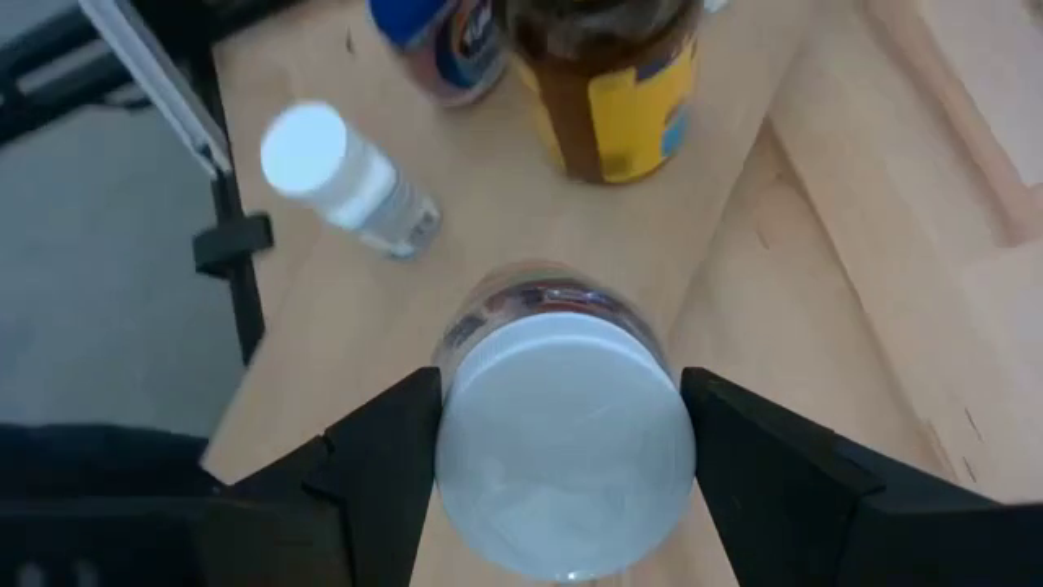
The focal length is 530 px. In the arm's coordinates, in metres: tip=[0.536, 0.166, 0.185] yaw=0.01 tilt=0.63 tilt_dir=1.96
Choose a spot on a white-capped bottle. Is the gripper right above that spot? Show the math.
White-capped bottle: at (563, 414)
Going straight down, the gripper lands at: (569, 386)
Gap right in the picture ≈ 0.001 m
Gap up in the picture ≈ -0.006 m
Picture right, in the arm's axes = (cos(yaw), sin(yaw)) = (cos(0.01), sin(0.01)) = (1.000, 0.010)
Picture up, in the arm's axes = (-sin(yaw), cos(yaw)) = (-0.010, 1.000)
Move = gap right × picture right + gap up × picture up = 0.001 × (1.000, 0.010) + (-0.006) × (-0.010, 1.000) = (0.001, -0.006) m
Target = tip + move = (0.536, 0.166) + (0.001, -0.006) = (0.537, 0.160) m
Distance to move = √(0.001² + (-0.006)²) = 0.006 m
Lined up (within 0.02 m)? 0.006 < 0.02, so yes
